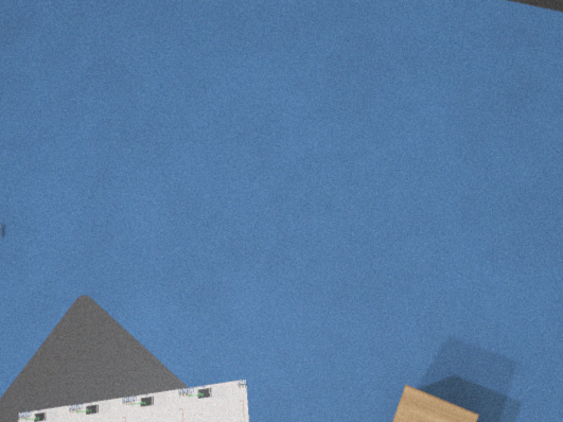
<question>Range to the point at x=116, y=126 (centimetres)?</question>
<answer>56.1 centimetres</answer>
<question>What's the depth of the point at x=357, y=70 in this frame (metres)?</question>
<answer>0.495 metres</answer>
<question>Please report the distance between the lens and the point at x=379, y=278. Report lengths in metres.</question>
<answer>0.423 metres</answer>
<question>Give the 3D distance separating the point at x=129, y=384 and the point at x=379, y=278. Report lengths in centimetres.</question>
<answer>22.3 centimetres</answer>
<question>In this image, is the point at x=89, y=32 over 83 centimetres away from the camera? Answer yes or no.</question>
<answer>No</answer>
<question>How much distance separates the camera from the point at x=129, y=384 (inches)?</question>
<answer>18.0 inches</answer>
